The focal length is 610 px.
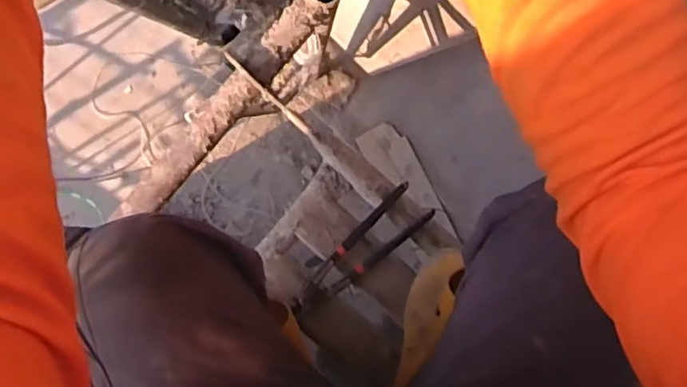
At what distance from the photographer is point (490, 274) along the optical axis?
0.521 metres

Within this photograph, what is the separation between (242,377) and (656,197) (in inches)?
12.99

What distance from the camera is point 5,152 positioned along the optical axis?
27.6 cm

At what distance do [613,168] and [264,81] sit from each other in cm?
53.2

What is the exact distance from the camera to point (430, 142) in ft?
8.307

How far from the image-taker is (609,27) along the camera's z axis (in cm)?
28.1

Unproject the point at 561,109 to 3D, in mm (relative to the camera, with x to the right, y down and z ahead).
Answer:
(112, -43, 313)

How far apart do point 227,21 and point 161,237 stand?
2435 millimetres

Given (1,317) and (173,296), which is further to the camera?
(173,296)

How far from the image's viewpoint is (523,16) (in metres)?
0.296

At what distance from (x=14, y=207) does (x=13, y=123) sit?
3.9 centimetres

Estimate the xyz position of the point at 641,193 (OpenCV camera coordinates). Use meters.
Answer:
(0.149, 0.000, 0.304)

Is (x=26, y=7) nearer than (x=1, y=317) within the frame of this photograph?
No

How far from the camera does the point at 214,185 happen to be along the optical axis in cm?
284.8

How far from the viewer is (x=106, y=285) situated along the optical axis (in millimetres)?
456

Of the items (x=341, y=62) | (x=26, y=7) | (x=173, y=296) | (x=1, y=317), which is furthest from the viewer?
(x=341, y=62)

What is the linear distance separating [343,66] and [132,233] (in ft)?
6.935

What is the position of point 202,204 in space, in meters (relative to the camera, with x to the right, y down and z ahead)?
(-0.661, 0.051, 2.860)

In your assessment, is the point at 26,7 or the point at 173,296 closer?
the point at 26,7

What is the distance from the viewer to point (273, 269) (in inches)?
31.40

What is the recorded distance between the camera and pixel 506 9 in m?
0.300

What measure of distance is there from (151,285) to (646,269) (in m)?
0.340

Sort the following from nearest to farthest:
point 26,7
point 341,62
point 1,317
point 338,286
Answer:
point 1,317
point 26,7
point 338,286
point 341,62
